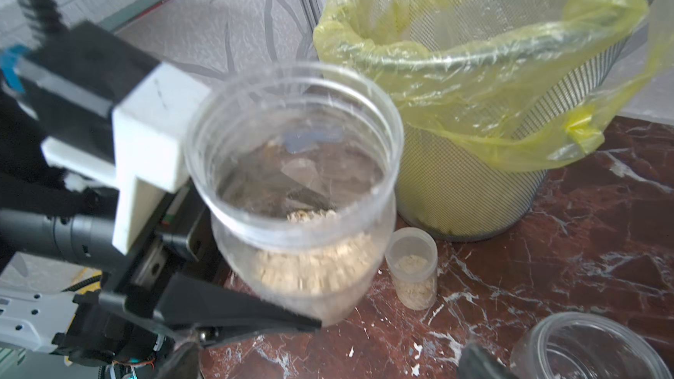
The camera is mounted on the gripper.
Q1. Alignment check: must the jar at <586, 363> move left or right in the picture to be in line with the fixed gripper?
a) left b) right
A1. a)

Q2. moving the gripper 5 cm forward: do the fingertips end up short of the jar at <586, 363>?
a) No b) Yes
A2. b)

